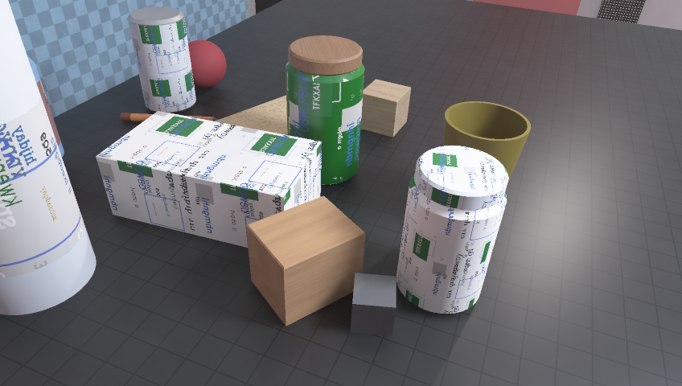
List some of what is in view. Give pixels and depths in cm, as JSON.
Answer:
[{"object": "block", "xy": [384, 107], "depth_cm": 61.3}, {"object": "jar", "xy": [326, 100], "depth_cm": 47.4}]

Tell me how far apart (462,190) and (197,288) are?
0.229 m

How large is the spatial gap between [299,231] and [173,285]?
122mm

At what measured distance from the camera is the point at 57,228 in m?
0.370

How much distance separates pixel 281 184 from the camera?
421 mm

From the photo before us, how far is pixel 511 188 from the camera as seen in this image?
0.548 metres

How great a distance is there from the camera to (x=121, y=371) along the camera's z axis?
34.8 cm

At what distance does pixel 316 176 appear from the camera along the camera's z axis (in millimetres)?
490

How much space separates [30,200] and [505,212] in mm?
418

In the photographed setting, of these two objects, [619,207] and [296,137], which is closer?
[296,137]

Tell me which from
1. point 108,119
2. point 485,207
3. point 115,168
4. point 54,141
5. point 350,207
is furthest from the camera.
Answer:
point 108,119

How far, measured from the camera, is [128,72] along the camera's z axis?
3.472 ft

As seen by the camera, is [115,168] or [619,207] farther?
[619,207]

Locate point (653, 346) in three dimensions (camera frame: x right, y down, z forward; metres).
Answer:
(0.239, 0.117, 0.383)

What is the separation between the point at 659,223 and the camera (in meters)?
0.507

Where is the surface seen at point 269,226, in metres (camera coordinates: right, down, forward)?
(-0.055, 0.026, 0.384)

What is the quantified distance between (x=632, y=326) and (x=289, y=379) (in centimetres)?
27.2

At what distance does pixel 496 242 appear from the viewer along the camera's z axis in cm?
47.4
